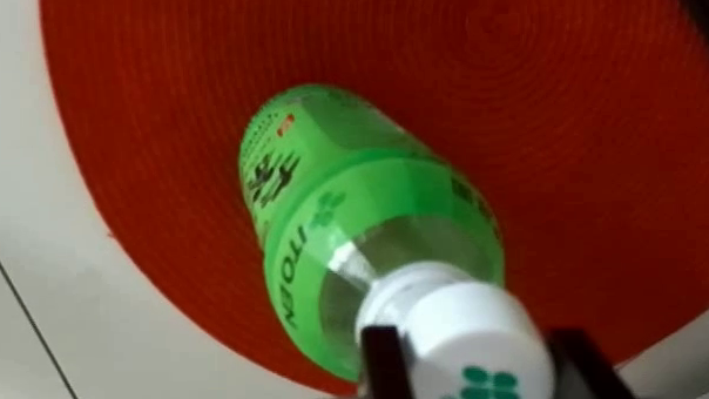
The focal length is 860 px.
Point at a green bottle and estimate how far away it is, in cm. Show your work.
Position in the image: (375, 225)
Edges: (279, 315), (496, 229)
Size in the image = sqrt((496 - 279)**2 + (315 - 229)**2) = 233 px
Physical size ~ 6.1 cm
Depth = focal length * physical size / size in the image = 860 * 6.1 / 233 = 22.5 cm
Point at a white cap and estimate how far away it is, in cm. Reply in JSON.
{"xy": [474, 343], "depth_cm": 16.2}
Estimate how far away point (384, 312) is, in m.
0.19
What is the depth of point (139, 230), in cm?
37.7
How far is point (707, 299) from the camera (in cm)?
43.0
